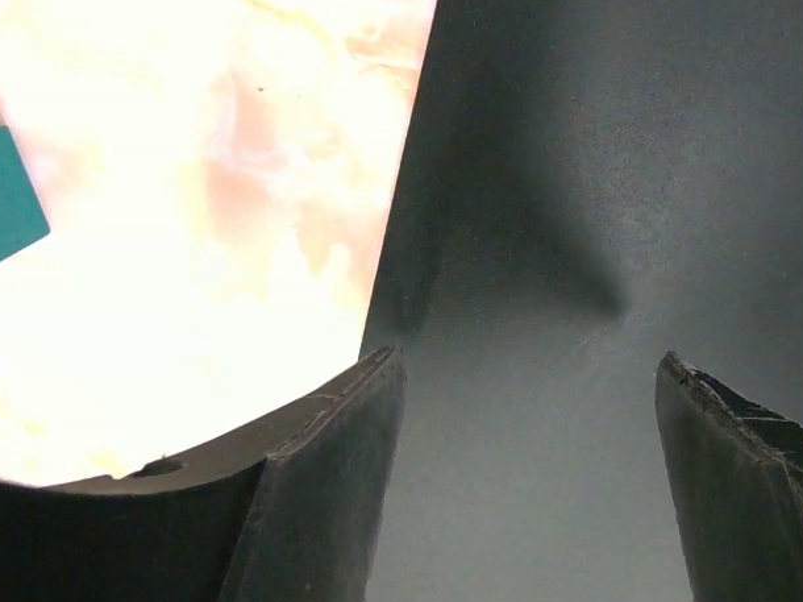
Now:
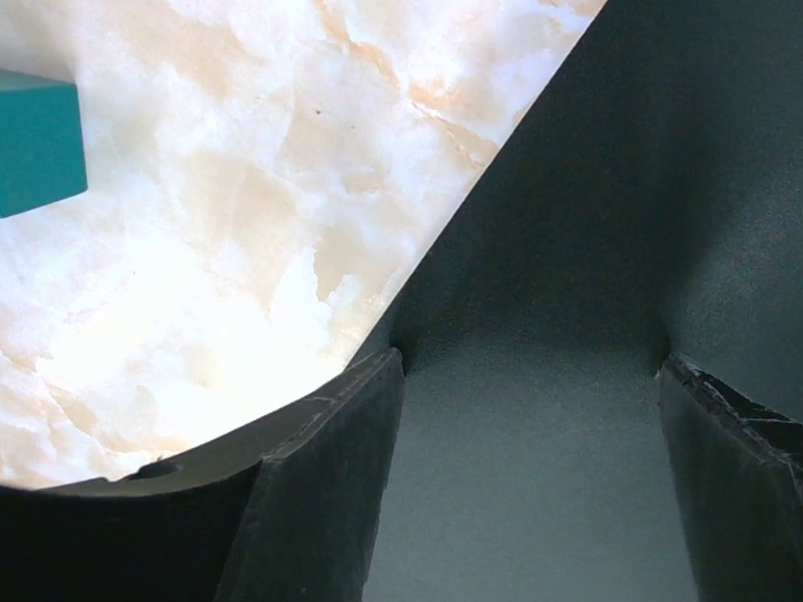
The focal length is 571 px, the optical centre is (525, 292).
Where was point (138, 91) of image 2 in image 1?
[73, 115]
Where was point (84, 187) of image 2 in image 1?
[47, 228]
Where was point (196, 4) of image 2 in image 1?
[107, 10]
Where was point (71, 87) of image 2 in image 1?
[2, 129]
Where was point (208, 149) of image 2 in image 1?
[162, 156]
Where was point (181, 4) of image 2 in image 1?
[91, 13]
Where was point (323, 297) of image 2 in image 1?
[316, 273]
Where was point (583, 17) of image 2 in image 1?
out of view
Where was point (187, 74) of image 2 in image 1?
[119, 85]
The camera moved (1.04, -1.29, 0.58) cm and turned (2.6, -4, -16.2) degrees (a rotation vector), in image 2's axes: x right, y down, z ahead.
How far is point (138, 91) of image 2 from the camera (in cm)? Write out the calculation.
In image 1: (73, 115)
Lens distortion: small
Without the rotation = (73, 115) rotated by (-2.6, 4, 16.2) degrees = (199, 45)
Disparity in x = 199 − 138 = 61 px
Pixels from centre = 199 − 525 = -326 px
Depth = (focal length × move right − pixels from centre × move ahead) / disparity = (571 × 1.04 − (-326) × 0.58) / 61 = (593.84 − (-189.08)) / 61 = 782.92 / 61 = 12.8 cm
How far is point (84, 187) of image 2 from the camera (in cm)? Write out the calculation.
In image 1: (47, 228)
Lens distortion: small
Without the rotation = (47, 228) rotated by (-2.6, 4, 16.2) degrees = (145, 139)
Disparity in x = 145 − 84 = 61 px
Pixels from centre = 145 − 525 = -380 px
Depth = (focal length × move right − pixels from centre × move ahead) / disparity = (571 × 1.04 − (-380) × 0.58) / 61 = (593.84 − (-220.4)) / 61 = 814.24 / 61 = 13.3 cm
